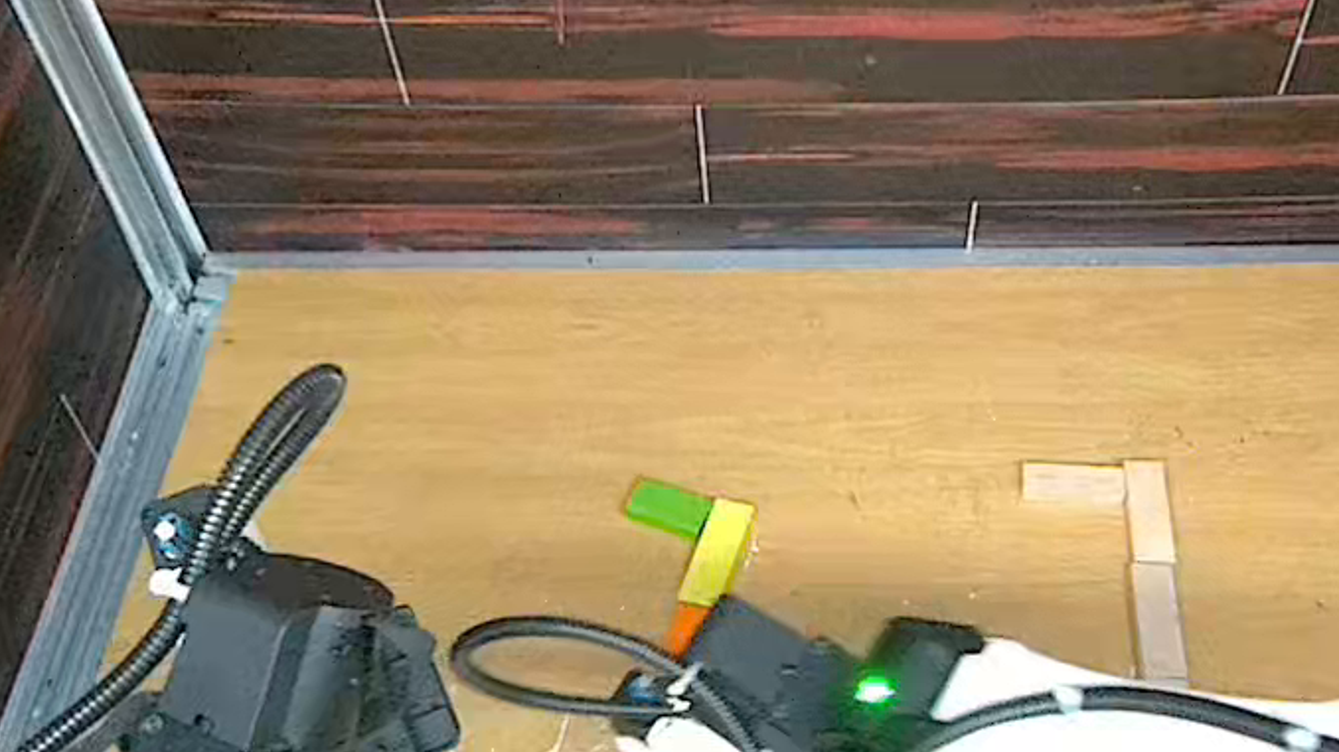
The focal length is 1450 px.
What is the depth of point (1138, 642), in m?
0.983
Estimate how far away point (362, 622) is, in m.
0.507
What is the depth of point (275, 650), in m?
0.480
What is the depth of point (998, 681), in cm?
59.1
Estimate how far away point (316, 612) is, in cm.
49.6
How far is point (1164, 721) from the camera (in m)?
0.540
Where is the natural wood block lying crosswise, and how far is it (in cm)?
(1043, 484), 106.3 cm
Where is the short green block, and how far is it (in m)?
(658, 504), 1.068 m
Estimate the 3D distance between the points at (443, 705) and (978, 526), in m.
0.499
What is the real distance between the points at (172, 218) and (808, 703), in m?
0.807
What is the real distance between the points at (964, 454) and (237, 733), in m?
0.691
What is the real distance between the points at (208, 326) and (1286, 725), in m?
0.977
